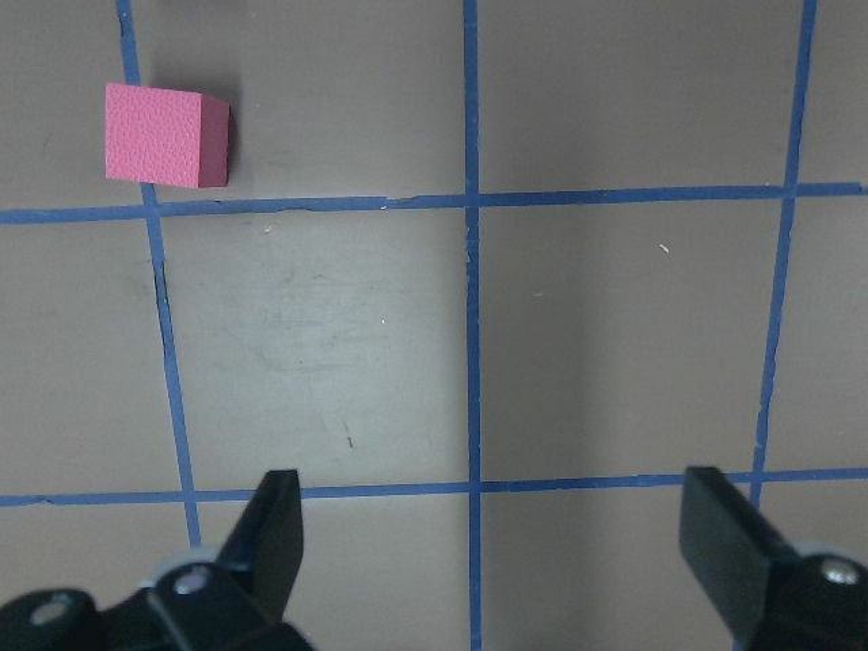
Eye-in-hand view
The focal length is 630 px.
Judging by the image, how wide do you think the pinkish-red block is? No need to be exact.
Answer:
~8 centimeters.
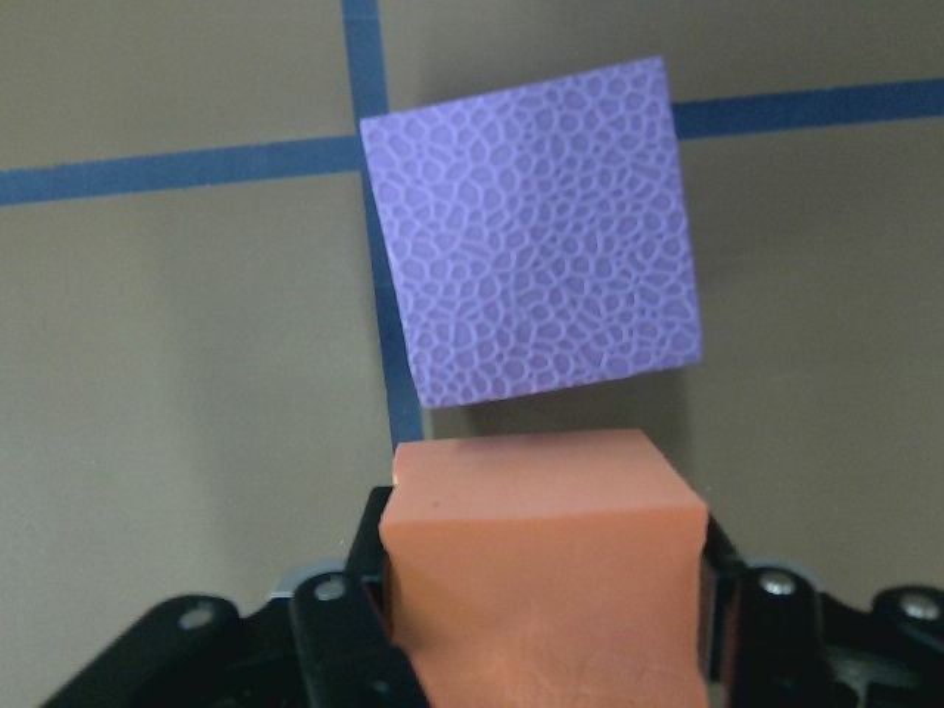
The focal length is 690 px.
Judging by the image, how wide do you think the purple block at pixel (534,251) is? No need to be exact.
Answer:
~6 centimeters.
